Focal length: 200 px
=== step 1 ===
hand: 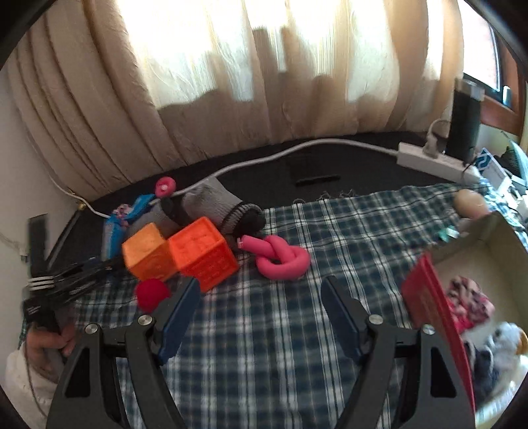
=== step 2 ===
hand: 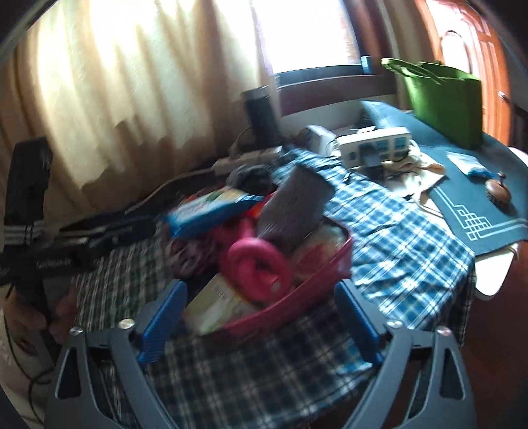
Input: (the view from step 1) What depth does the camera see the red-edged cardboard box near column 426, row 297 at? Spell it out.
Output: eleven centimetres
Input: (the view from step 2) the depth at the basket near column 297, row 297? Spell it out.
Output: sixteen centimetres
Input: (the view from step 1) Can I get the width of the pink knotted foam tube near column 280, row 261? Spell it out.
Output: four centimetres
